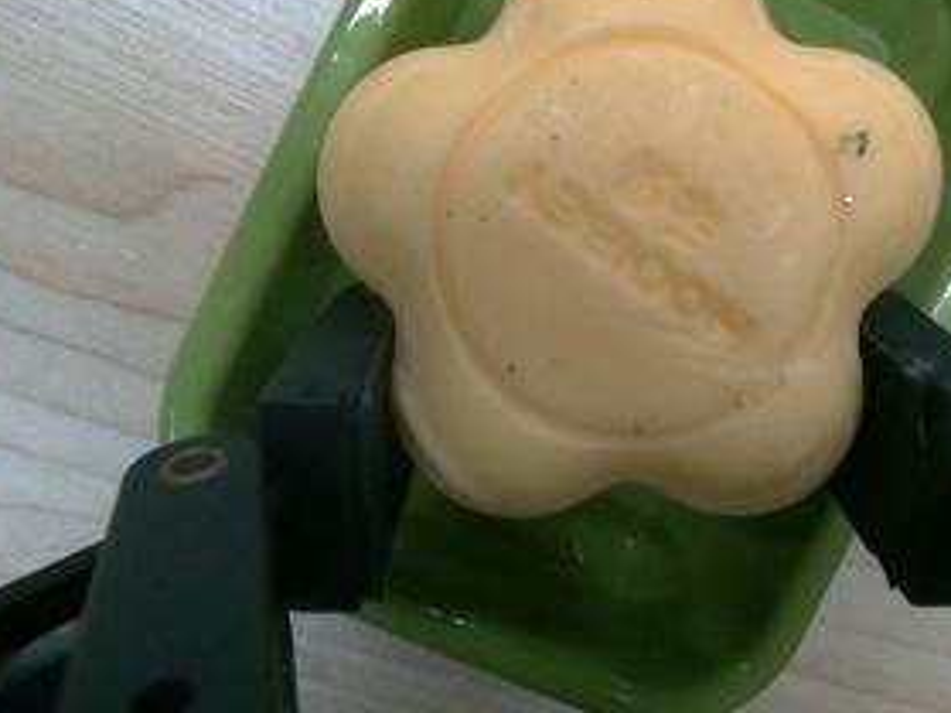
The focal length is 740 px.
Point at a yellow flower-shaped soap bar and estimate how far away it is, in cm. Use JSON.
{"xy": [632, 182], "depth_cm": 6.9}
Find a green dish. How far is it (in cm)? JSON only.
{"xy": [632, 602], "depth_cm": 12.5}
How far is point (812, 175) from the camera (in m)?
0.071
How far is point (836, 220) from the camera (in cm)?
7.2
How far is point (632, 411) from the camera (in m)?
0.074
